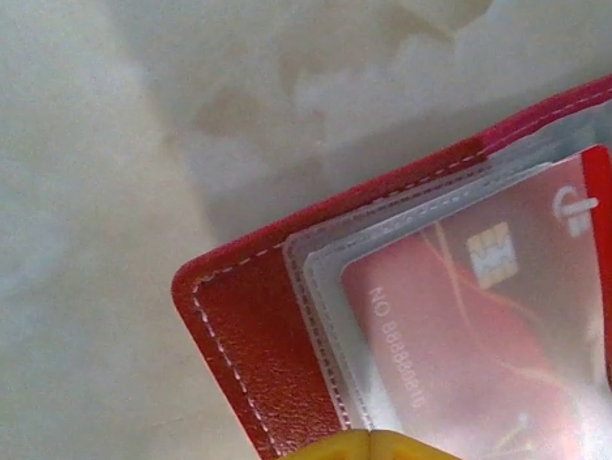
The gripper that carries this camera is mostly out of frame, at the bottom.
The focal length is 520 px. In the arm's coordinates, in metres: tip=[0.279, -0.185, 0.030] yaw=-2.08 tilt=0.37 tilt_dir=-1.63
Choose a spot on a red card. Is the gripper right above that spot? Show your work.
Red card: pixel (478, 331)
Spot straight below the gripper: (357, 435)
Error right in the picture ~ 0.025 m
Error up in the picture ~ 0.019 m
Picture right, in the arm's axes = (cos(yaw), sin(yaw)) = (cos(-2.08), sin(-2.08)) = (-0.487, -0.873)
Picture up, in the arm's axes = (-sin(yaw), cos(yaw)) = (0.873, -0.487)
Move = error right * picture right + error up * picture up = 0.025 * (-0.487, -0.873) + 0.019 * (0.873, -0.487) = (0.004, -0.031) m
New position = tip + move = (0.279, -0.185) + (0.004, -0.031) = (0.283, -0.216) m
Length of the move = sqrt(0.004**2 + (-0.031)**2) = 0.031 m
Lined up (within 0.02 m)? 0.031 >= 0.02, so no
